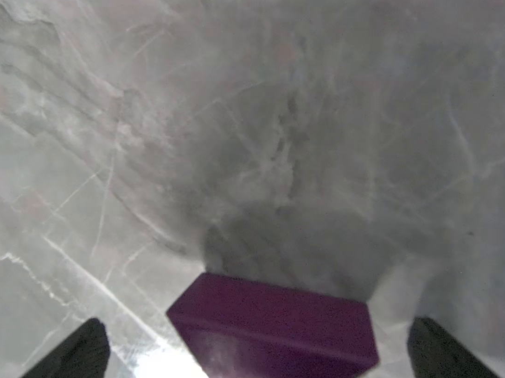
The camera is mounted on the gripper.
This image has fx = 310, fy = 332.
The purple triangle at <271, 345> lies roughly 0.5 in from the fingertips.
